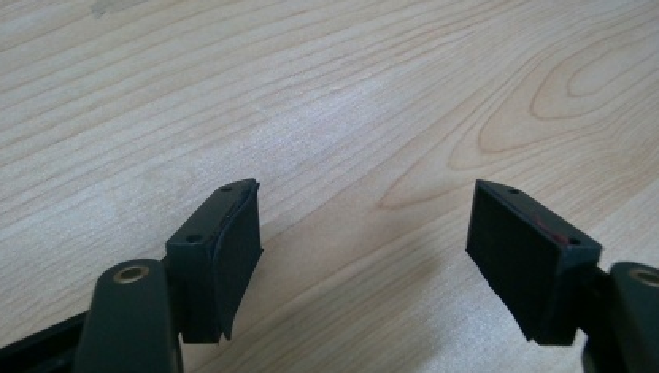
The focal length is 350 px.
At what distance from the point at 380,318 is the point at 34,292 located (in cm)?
10.5

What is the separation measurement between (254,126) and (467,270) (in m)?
0.09

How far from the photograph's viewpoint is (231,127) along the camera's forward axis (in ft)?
0.41

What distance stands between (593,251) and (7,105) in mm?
174

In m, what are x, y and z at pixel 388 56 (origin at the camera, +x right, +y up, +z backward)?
(0.024, 0.053, -0.140)

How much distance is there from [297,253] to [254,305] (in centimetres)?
2.1

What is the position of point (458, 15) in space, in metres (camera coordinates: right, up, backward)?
(0.056, 0.075, -0.150)

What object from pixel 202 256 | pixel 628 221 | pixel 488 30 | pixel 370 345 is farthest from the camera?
pixel 488 30

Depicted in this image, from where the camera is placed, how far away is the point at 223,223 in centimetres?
7.2

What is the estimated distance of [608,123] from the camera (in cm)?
14.1

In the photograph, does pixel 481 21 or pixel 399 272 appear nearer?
pixel 399 272

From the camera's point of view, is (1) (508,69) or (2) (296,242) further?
(1) (508,69)

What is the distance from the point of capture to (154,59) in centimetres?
13.0

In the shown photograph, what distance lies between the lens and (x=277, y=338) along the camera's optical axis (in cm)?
10.5

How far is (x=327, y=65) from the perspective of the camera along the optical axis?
136 mm

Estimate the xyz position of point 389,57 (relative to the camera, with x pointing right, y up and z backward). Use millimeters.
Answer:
(25, 52, -140)

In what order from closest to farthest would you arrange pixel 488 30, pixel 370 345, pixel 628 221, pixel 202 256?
pixel 202 256
pixel 370 345
pixel 628 221
pixel 488 30

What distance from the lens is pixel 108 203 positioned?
0.11 meters

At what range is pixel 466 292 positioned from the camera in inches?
4.48

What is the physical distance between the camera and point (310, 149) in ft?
0.41

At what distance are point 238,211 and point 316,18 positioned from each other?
3.94 inches

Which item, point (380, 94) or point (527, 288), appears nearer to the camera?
point (527, 288)
